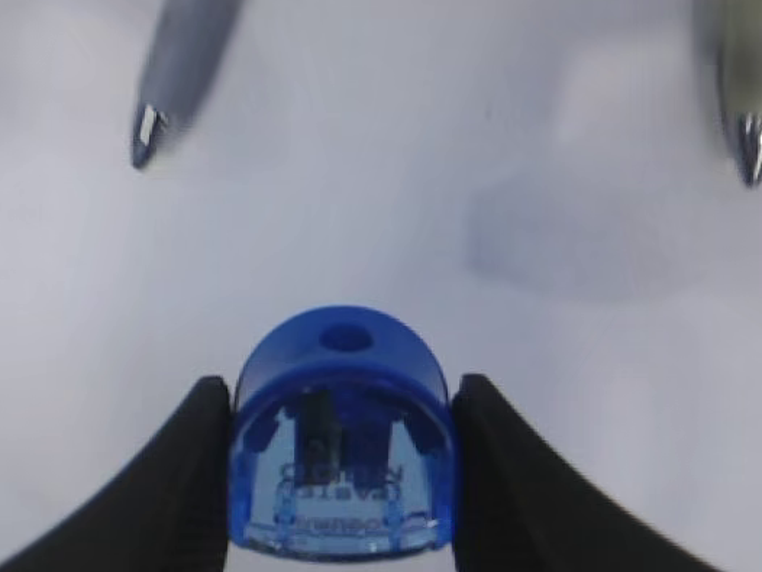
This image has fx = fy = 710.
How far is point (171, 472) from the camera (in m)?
0.087
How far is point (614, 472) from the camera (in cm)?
19.3
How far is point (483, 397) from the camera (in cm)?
10.6
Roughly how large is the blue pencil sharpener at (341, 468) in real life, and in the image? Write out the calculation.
Real size ≈ 4.1 cm
Endpoints: (341, 307), (341, 561)
Apparent size = 561 − 307 = 254 px
